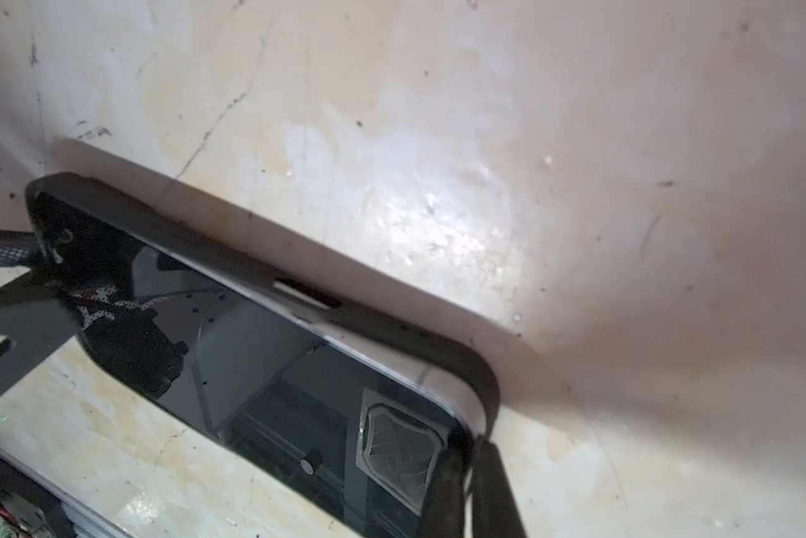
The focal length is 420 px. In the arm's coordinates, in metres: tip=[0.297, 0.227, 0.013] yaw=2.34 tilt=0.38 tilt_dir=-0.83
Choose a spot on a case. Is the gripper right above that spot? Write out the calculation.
Case: at (479, 381)
Spot straight below the gripper: (485, 422)
Gap right in the picture ≈ 0.000 m
Gap up in the picture ≈ 0.018 m
Picture right, in the arm's axes = (cos(yaw), sin(yaw)) = (cos(2.34), sin(2.34)) = (-0.696, 0.718)
Picture up, in the arm's axes = (-sin(yaw), cos(yaw)) = (-0.718, -0.696)
Move = gap right × picture right + gap up × picture up = 0.000 × (-0.696, 0.718) + 0.018 × (-0.718, -0.696) = (-0.013, -0.013) m
Target = tip + move = (0.297, 0.227) + (-0.013, -0.013) = (0.284, 0.214) m
Distance to move = √((-0.013)² + (-0.013)²) = 0.018 m
Lined up (within 0.02 m)? 0.018 < 0.02, so yes
